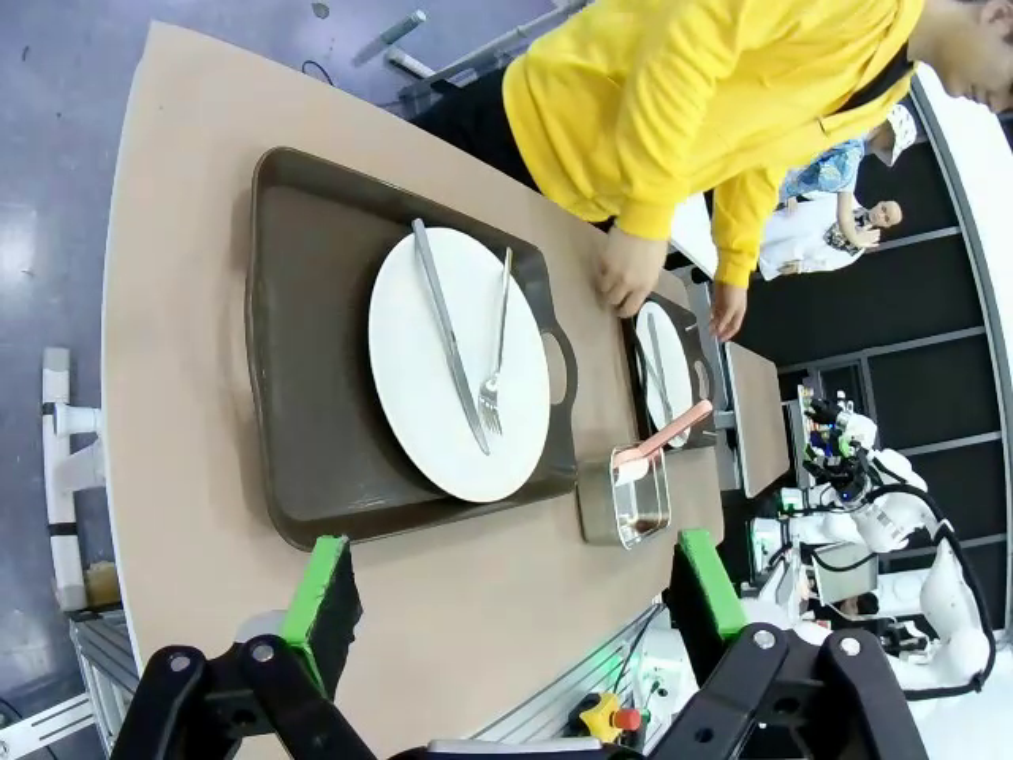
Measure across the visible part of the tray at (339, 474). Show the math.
Actual size ≈ 28.1 cm
Edges: (387, 184), (434, 524)
Size in the image = √((434 − 387)² + (524 − 184)²) = 343 px
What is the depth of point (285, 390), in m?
0.380
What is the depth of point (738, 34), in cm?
56.8
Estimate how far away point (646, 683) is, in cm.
102.9
